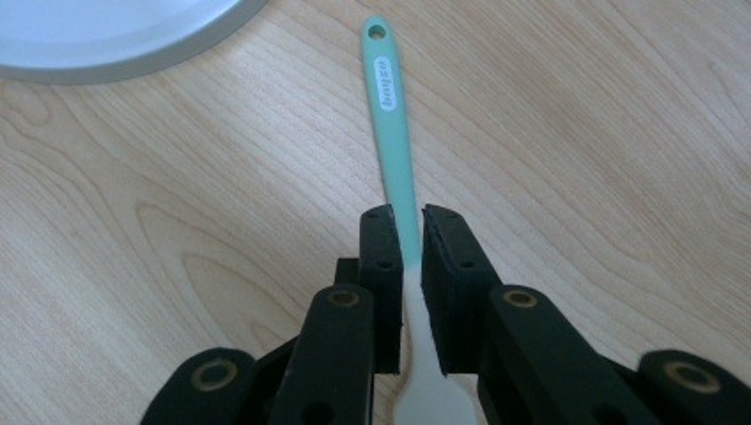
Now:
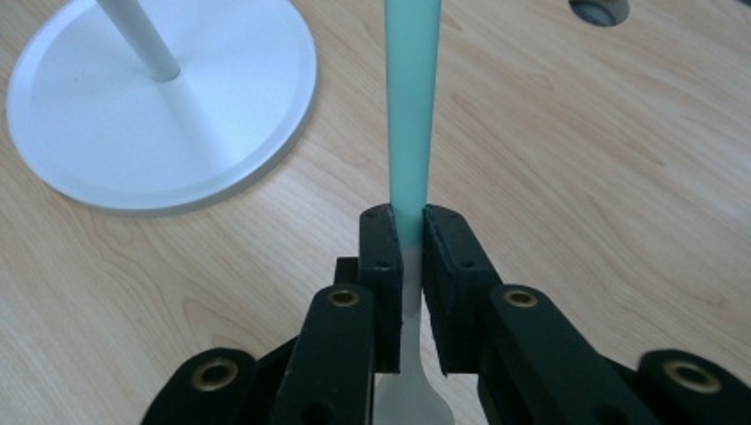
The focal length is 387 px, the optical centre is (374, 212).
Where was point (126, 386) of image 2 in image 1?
[66, 322]
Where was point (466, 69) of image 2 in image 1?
out of view
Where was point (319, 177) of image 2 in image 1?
[325, 28]
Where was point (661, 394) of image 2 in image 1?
on the gripper
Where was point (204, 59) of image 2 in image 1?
out of view
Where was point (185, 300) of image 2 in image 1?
[138, 204]
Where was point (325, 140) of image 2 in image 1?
out of view
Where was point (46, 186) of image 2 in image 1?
out of view
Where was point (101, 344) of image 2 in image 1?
[22, 265]
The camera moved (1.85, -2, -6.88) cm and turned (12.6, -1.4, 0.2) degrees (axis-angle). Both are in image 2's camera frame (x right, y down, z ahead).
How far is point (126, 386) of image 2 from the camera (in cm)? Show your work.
Same point in image 1: (66, 322)
Lens distortion: small
Corrected for the turn = (66, 322) rotated by (-12.6, 1.4, -0.2) degrees = (54, 420)
Disparity in x = 54 - 126 = -72 px
Pixels from centre = 54 - 374 = -320 px
Depth = (focal length * move right - pixels from centre * move ahead) / disparity = (387 * 1.85 - (-320) * (-6.88)) / (-72) = (715.95 - 2201.6) / (-72) = -1485.65 / (-72) = 20.6 cm
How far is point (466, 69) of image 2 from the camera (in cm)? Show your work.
Same point in image 1: out of view, so can't triangulate
Estimated depth ≈ 28.8 cm
